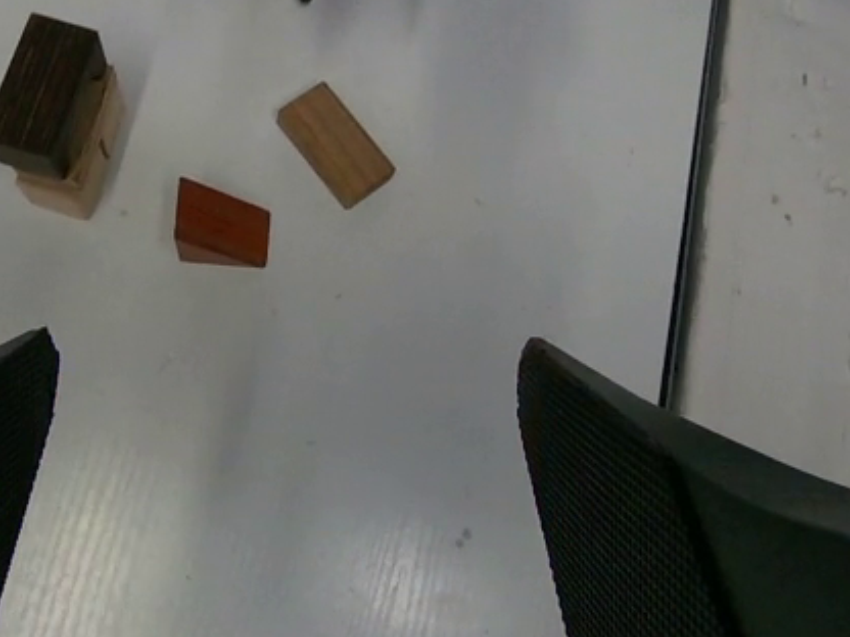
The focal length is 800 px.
In this image, is the dark block seen at x=45, y=90 less than 30 cm from the tips of the fingers? Yes
